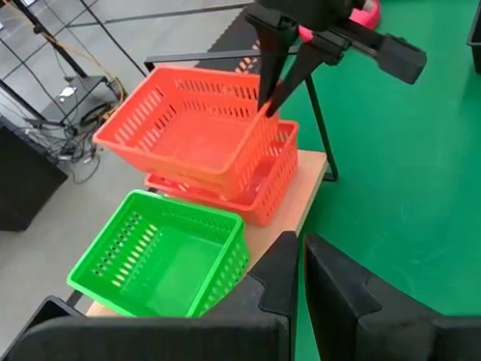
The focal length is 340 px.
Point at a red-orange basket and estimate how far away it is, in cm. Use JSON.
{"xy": [189, 131], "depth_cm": 37.8}
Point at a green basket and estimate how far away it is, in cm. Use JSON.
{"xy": [161, 265], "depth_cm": 36.9}
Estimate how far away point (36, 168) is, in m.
2.08
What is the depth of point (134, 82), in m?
2.67
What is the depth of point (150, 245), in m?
0.38
